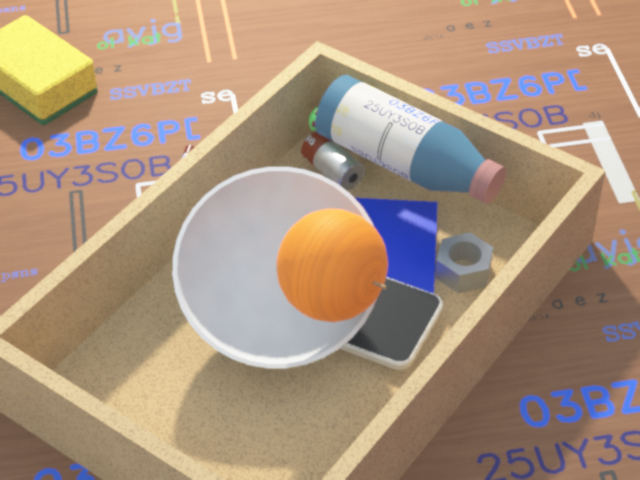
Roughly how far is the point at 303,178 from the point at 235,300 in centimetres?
10.0

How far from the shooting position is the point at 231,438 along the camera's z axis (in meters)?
0.94

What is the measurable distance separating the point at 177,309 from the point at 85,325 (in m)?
0.07

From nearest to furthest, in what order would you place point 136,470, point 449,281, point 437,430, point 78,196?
point 136,470
point 437,430
point 449,281
point 78,196

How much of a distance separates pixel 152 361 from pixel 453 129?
0.28 metres

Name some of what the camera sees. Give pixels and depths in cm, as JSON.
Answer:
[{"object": "bowl", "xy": [244, 270], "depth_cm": 99.9}, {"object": "nut", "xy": [467, 252], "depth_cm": 104.1}]

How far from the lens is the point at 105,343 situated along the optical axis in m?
1.00

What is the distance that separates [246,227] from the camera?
1001 mm

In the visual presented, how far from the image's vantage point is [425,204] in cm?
108.4

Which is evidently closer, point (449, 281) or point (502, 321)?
point (502, 321)

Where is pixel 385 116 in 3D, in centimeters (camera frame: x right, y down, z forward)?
(4.8, -9.1, 102.3)

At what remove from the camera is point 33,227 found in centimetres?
108.2

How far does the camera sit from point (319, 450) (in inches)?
36.64

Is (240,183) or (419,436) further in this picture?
(240,183)

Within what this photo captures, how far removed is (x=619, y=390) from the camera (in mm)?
965

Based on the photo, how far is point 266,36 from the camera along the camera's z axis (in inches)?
48.88

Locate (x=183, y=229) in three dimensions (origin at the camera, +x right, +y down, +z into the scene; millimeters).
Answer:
(-94, -7, 959)

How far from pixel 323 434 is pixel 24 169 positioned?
36.0cm
